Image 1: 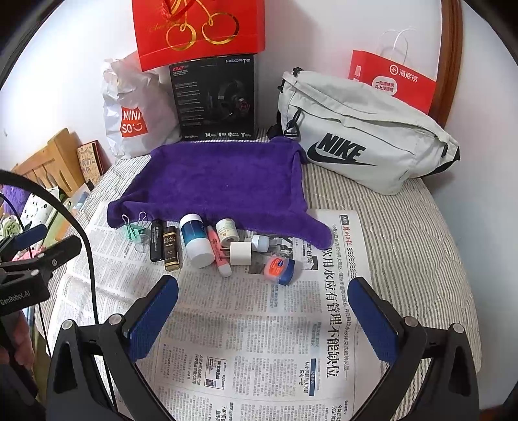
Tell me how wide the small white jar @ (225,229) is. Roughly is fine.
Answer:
approx. 28mm
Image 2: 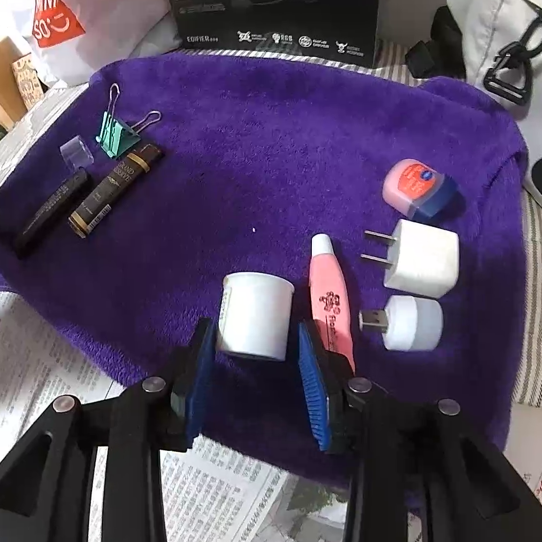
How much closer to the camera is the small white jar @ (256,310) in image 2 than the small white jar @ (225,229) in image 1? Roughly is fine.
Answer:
168mm
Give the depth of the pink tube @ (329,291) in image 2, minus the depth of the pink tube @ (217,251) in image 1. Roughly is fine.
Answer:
-148mm
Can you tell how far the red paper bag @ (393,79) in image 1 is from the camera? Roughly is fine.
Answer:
approx. 304mm
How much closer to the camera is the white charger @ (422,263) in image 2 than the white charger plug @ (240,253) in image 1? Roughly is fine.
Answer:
144mm
